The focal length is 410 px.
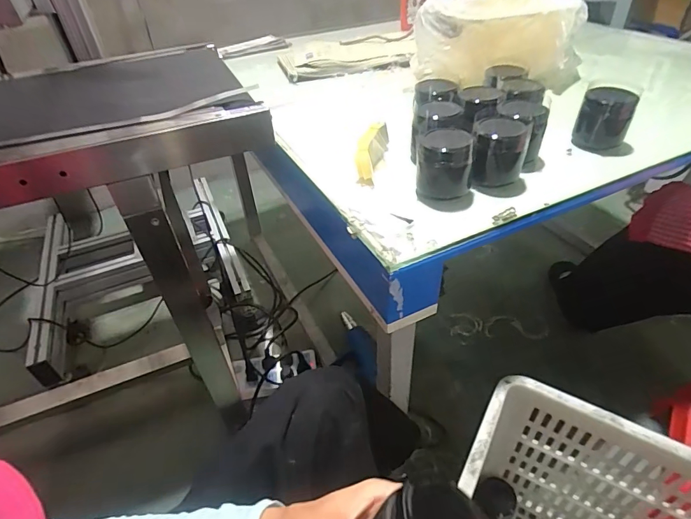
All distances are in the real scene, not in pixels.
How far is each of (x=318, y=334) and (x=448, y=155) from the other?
702 millimetres

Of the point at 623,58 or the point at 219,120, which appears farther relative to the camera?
the point at 623,58

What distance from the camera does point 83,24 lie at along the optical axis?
0.79 meters

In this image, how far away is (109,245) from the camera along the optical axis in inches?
45.37

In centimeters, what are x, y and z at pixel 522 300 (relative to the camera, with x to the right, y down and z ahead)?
(48.1, 11.2, 112.7)

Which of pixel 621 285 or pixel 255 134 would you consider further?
pixel 621 285

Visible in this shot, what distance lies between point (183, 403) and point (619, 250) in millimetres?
1125

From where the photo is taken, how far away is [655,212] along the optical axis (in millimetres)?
741

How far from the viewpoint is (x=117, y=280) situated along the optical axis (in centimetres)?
109.2

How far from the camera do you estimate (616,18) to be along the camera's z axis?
4.048 ft

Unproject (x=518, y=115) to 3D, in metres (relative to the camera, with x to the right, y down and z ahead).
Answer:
(0.223, -0.186, 0.533)

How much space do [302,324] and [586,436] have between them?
0.66m

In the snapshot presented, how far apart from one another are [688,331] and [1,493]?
1.36 m

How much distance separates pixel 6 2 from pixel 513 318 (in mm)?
1184

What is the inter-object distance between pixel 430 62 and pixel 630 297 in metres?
0.75

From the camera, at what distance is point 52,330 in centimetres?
97.0

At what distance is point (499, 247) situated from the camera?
1.28m

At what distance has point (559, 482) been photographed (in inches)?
27.22

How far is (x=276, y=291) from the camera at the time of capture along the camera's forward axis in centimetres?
119.6

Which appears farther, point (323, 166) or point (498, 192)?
point (323, 166)

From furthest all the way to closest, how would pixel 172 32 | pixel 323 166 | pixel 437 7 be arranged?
1. pixel 172 32
2. pixel 323 166
3. pixel 437 7

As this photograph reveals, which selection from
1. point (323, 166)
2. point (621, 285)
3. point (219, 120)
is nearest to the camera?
point (219, 120)

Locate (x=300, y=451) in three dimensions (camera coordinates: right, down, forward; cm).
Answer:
(-5.0, 21.3, 46.1)
